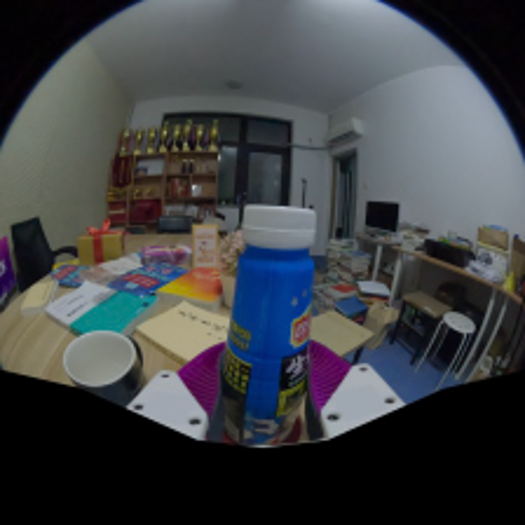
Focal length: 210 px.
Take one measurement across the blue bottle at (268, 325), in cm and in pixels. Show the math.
True size ≈ 3.8 cm
Opposite edges: (230, 321), (307, 329)
Apparent size = √((307 − 230)² + (329 − 321)²) = 77 px
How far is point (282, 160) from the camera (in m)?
3.457
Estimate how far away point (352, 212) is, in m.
3.355
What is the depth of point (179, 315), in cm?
35.8
